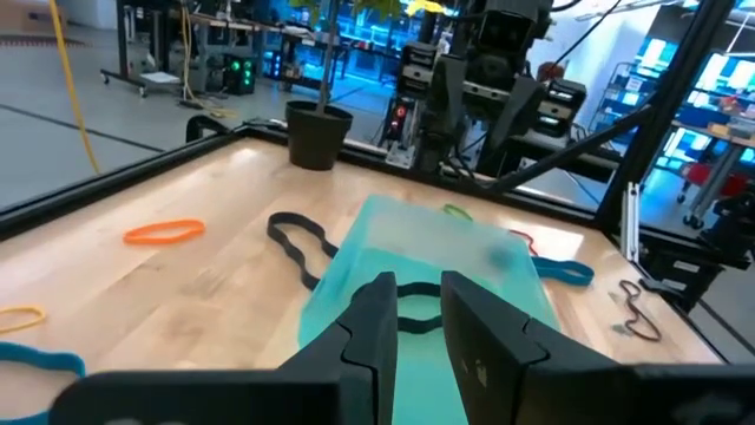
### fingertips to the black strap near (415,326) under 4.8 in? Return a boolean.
False

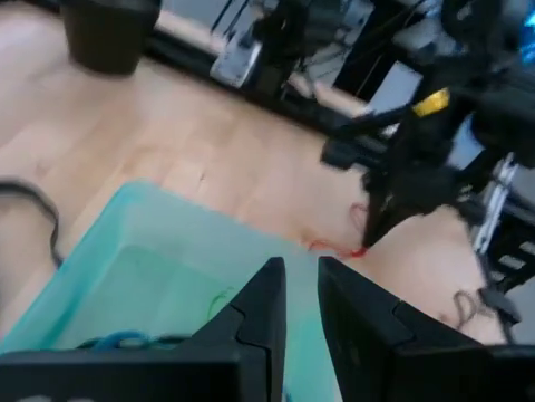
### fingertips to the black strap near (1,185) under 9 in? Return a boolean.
False

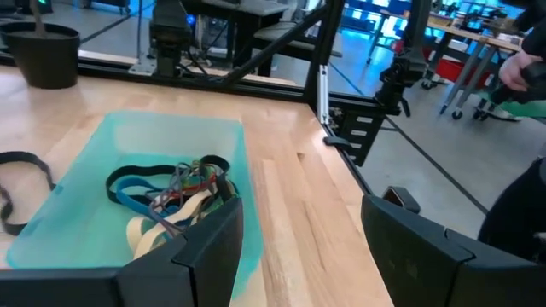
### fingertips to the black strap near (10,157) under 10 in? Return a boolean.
False

